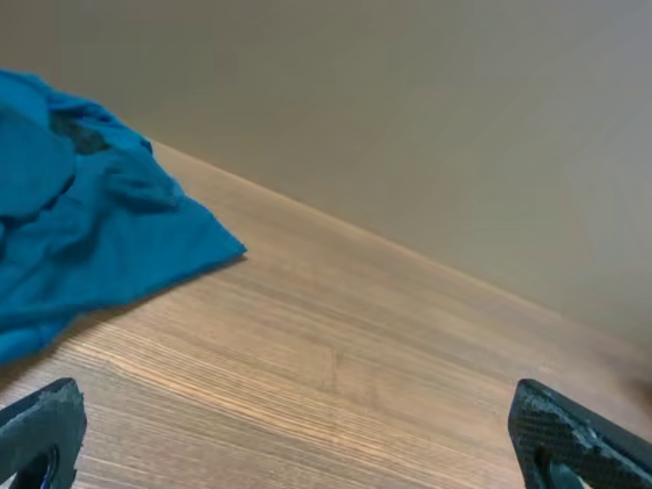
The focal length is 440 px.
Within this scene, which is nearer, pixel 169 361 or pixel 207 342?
pixel 169 361

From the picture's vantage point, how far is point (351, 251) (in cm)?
56.9

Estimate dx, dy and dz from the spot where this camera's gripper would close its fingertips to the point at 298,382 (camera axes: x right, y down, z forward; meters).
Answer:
(-0.016, 0.073, 0.246)

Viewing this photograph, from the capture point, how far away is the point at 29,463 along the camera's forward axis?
0.244 ft

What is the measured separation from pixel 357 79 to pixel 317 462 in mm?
431

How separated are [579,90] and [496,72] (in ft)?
0.337

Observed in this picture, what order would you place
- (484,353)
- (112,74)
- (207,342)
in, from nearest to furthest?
1. (207,342)
2. (484,353)
3. (112,74)

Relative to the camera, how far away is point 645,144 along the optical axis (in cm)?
57.1

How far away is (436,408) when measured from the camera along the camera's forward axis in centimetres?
39.0

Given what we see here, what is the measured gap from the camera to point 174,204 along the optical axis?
17.15 inches

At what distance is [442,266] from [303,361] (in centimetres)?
35.6

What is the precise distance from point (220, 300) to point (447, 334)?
26.5 centimetres

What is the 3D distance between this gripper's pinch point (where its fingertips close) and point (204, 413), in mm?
213

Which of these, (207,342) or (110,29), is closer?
(207,342)

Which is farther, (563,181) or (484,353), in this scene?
(563,181)

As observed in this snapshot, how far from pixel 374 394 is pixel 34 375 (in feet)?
0.813

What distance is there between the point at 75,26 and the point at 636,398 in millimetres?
848

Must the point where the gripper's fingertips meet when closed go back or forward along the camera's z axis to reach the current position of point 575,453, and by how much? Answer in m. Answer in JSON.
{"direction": "back", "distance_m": 0.019}

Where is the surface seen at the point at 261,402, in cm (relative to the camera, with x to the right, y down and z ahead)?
(-4.6, 11.2, 30.9)

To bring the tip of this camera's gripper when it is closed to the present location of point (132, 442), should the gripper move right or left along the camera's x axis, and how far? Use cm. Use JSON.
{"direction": "left", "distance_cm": 10.4}

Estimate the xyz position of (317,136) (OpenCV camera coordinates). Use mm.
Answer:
(-12, -141, 580)

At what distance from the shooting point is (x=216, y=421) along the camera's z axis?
0.919 feet

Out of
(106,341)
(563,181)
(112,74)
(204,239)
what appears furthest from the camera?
(563,181)

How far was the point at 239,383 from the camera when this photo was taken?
1.030 ft

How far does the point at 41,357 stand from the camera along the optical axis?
10.19 inches

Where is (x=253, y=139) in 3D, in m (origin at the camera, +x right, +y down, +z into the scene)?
(-0.097, -0.140, 0.584)

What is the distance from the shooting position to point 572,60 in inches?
20.69
